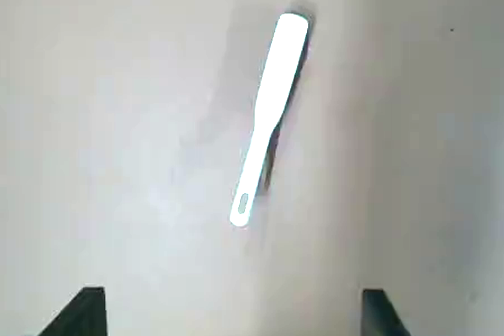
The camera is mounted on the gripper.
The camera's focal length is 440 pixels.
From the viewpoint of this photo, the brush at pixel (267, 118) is 57.2cm away.
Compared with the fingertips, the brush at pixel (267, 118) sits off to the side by 1.1cm right.
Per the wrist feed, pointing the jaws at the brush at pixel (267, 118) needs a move up.
